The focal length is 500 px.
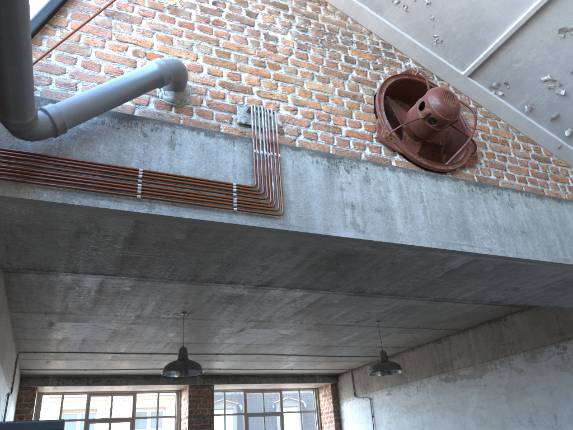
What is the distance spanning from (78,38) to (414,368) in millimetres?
8320

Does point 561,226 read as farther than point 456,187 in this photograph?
Yes

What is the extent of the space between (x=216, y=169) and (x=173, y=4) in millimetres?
1511

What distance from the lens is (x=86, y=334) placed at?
6965mm

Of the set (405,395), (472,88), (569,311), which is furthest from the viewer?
(405,395)

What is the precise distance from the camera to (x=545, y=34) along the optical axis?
13.7 ft

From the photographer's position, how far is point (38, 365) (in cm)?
863

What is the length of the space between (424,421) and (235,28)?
25.8 ft

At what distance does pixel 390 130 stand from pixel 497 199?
1075 mm

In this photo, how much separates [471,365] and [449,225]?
17.4ft

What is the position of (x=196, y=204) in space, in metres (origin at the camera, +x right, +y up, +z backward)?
(-0.54, 0.06, -2.94)

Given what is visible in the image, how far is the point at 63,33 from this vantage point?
10.7 feet

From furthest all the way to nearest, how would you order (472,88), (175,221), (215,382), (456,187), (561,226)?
(215,382), (472,88), (561,226), (456,187), (175,221)

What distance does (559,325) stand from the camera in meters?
6.82

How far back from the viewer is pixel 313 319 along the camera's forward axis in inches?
280

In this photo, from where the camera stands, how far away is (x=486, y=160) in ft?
14.8

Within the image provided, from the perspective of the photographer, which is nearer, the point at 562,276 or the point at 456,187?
the point at 456,187

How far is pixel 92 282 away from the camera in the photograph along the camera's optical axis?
5.12 metres

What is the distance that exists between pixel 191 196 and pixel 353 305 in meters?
4.16

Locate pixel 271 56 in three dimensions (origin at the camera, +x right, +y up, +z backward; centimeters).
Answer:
(-12, 126, -396)

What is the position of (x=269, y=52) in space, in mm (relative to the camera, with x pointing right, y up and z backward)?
(-132, 1297, -3972)

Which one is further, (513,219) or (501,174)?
(501,174)

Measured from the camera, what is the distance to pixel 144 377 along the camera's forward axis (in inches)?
402
